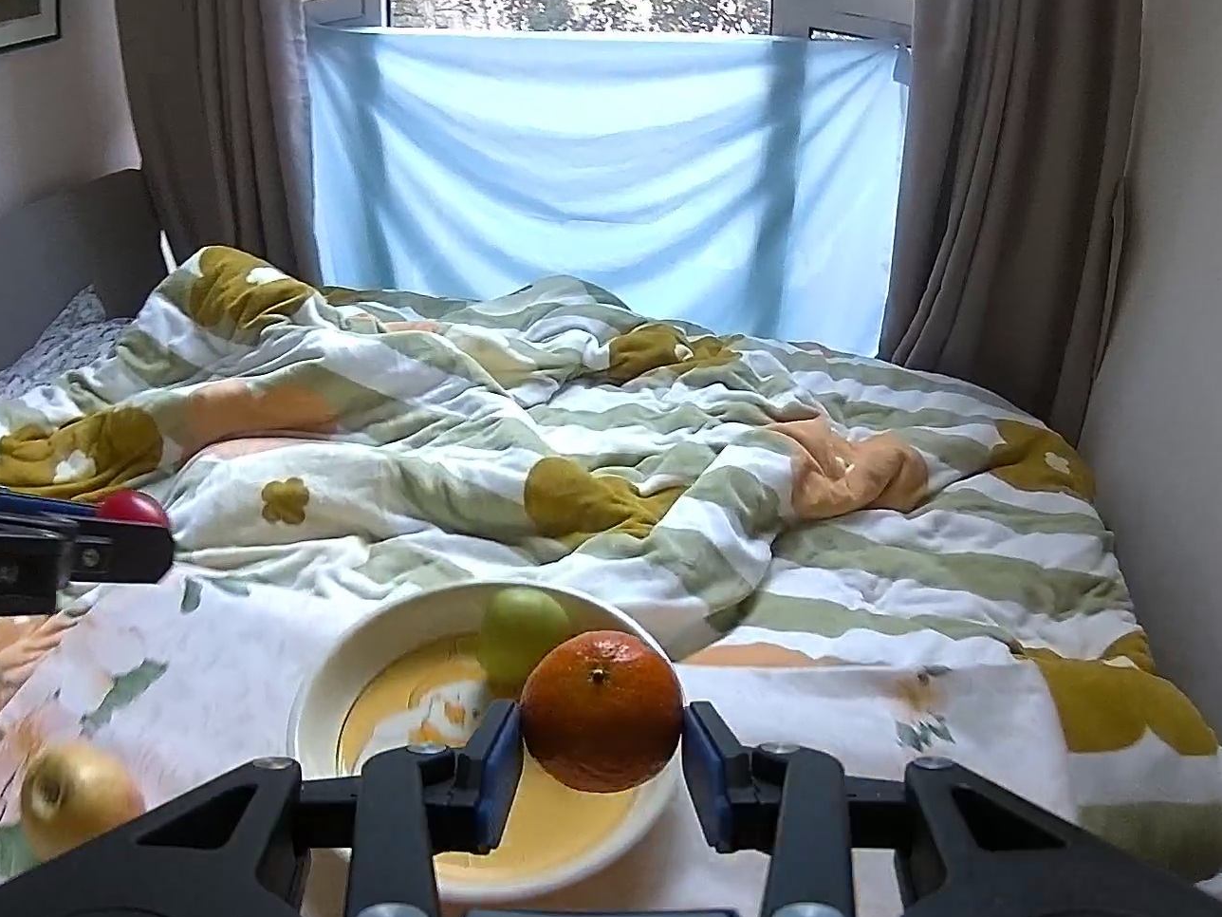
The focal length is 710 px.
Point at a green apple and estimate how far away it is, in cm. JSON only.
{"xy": [527, 623], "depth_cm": 35.8}
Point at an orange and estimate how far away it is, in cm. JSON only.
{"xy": [600, 709], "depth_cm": 13.0}
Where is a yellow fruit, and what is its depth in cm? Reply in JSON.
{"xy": [78, 795], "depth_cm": 24.9}
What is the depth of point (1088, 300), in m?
0.990
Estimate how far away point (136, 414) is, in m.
0.878
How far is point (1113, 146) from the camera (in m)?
0.820
